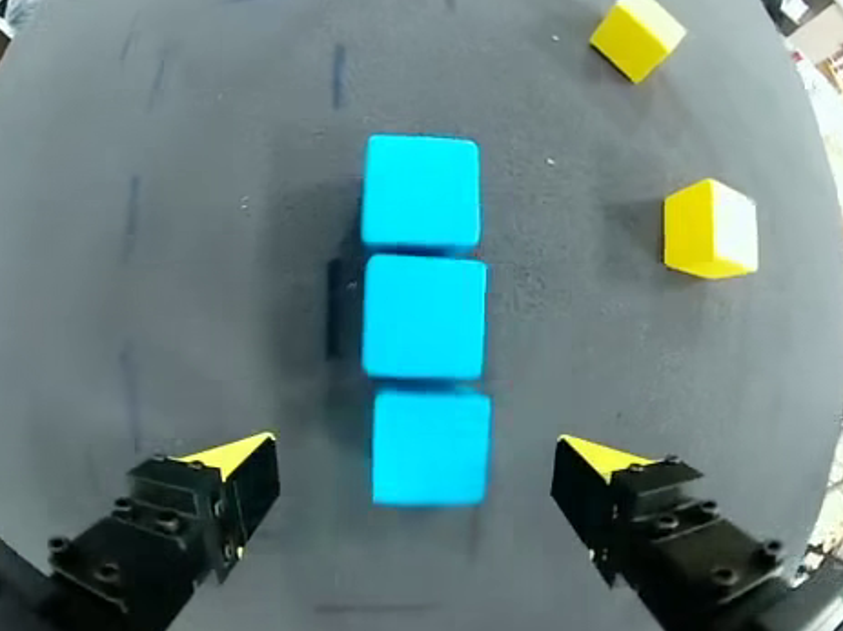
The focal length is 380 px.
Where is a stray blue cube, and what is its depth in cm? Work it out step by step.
Position in the image: (423, 300)
Opposite edges: (422, 379), (426, 257)
Size in the image = √((426 − 422)² + (379 − 257)²) = 122 px
Physical size ≈ 3.1 cm
Depth = focal length × physical size / size in the image = 380 × 3.1 / 122 = 9.7 cm
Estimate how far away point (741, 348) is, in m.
0.135
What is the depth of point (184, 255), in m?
0.120
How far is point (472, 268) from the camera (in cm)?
9.6
